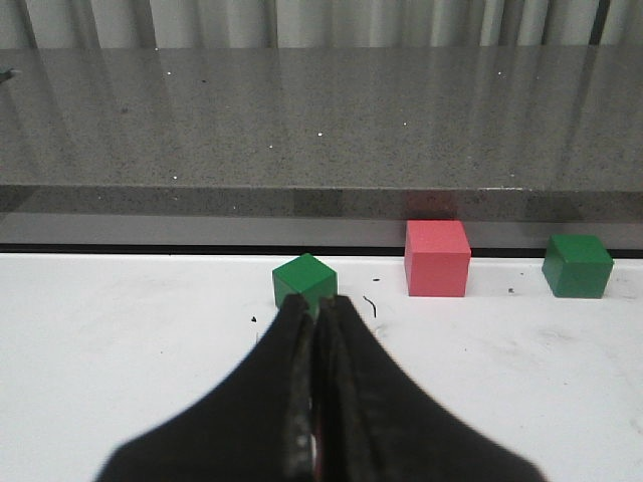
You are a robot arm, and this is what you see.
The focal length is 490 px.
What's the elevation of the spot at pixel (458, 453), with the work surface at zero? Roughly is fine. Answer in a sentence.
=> Measured up from the work surface, the spot at pixel (458, 453) is at 0.31 m.
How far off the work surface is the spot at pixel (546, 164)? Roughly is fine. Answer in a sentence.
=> The spot at pixel (546, 164) is 0.09 m above the work surface.
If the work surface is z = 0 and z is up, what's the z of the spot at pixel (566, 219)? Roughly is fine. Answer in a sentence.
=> Measured up from the work surface, the spot at pixel (566, 219) is at 0.06 m.
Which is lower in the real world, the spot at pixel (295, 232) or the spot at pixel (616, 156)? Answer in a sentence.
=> Of the spot at pixel (295, 232) and the spot at pixel (616, 156), the spot at pixel (295, 232) is lower.
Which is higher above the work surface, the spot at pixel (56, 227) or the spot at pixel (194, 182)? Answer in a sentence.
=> Of the spot at pixel (56, 227) and the spot at pixel (194, 182), the spot at pixel (194, 182) is higher.
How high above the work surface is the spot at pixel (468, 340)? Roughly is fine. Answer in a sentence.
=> Relative to the work surface, the height of the spot at pixel (468, 340) is 0.00 m.
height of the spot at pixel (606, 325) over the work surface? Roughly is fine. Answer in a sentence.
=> The spot at pixel (606, 325) is 0.00 m above the work surface.
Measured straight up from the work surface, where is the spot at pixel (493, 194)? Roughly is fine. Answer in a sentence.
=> The spot at pixel (493, 194) is 0.09 m above the work surface.
